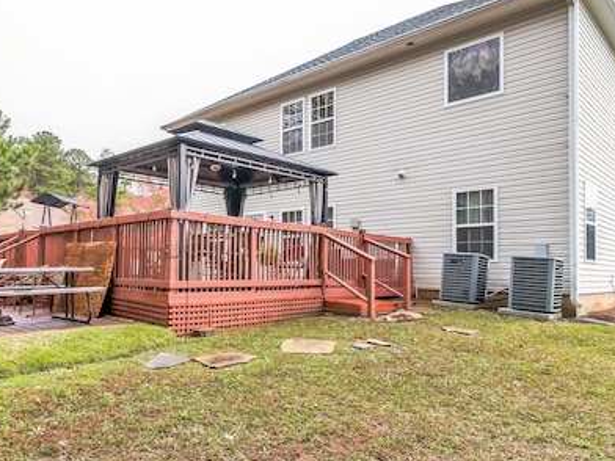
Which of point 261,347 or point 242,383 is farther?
point 261,347

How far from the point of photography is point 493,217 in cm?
856

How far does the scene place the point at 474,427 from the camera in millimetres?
2929

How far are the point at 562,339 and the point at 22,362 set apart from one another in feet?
19.1

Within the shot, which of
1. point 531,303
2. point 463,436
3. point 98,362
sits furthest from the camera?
point 531,303

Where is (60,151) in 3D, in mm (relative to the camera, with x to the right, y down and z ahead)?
(-17968, -5843, 32705)

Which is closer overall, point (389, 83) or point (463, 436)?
point (463, 436)

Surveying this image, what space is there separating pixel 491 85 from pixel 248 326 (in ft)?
20.9

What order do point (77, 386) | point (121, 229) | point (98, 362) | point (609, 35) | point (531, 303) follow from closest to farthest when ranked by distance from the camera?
point (77, 386) < point (98, 362) < point (121, 229) < point (531, 303) < point (609, 35)

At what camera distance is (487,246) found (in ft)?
28.4

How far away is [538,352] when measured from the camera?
5031 millimetres

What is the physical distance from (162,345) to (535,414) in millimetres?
3588

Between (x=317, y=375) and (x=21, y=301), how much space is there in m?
5.64

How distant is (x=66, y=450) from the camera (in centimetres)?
244

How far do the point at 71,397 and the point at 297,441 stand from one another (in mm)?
1674

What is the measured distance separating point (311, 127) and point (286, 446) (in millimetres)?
9934

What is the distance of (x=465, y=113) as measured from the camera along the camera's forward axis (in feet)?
29.3

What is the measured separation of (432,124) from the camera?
943cm

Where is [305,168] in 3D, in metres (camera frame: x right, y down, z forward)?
(-0.05, -1.23, 8.83)

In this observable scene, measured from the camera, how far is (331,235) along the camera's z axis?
24.2ft

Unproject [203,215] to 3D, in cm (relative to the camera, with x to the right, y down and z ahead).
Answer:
(-131, -20, 573)

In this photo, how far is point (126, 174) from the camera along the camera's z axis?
9096 millimetres

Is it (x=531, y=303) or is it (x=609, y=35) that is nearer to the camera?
(x=531, y=303)
